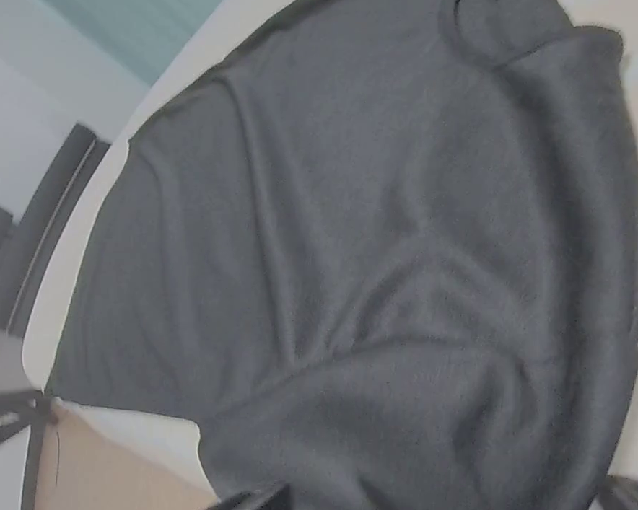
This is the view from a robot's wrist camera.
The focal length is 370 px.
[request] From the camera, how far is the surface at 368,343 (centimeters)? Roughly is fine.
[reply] 13 cm
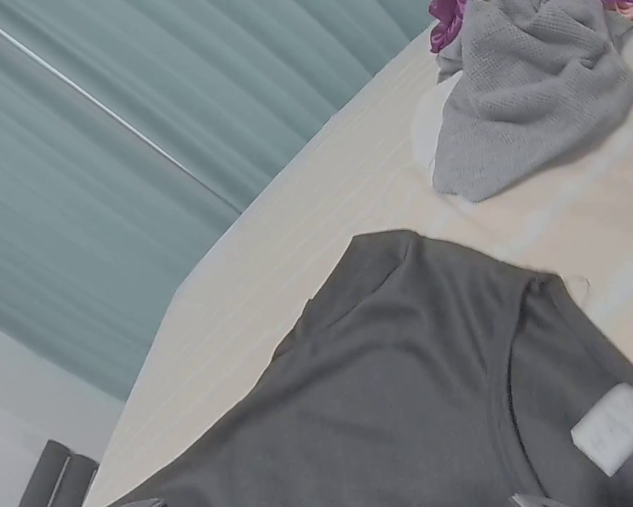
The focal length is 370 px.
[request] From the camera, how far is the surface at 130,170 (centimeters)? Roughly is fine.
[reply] 155 cm
